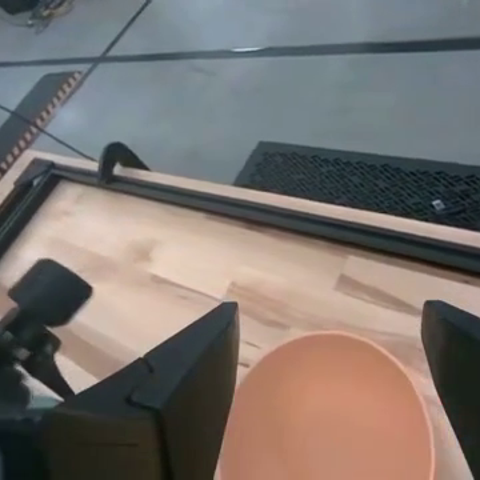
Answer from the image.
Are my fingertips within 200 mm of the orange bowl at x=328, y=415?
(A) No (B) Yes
A
